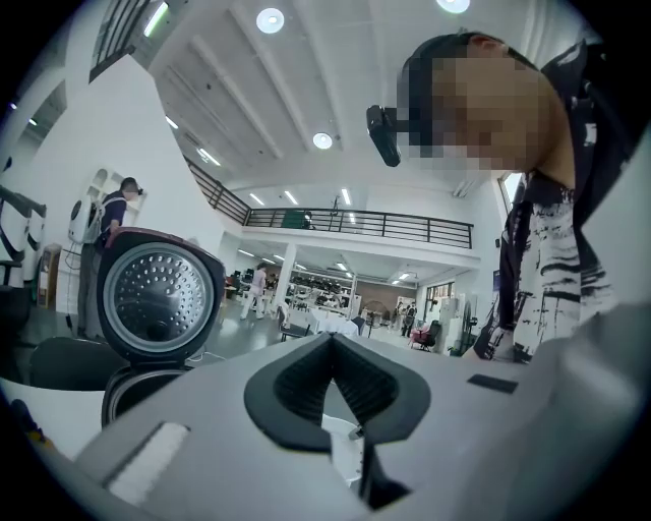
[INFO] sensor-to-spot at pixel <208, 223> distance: 288 cm
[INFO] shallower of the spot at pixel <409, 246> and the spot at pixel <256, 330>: the spot at pixel <256, 330>
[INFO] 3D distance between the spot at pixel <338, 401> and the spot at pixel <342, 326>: 101 cm
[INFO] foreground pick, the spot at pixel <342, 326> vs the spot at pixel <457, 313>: the spot at pixel <342, 326>
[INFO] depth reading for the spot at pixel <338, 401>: 149 cm
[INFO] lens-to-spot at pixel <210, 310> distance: 31 cm
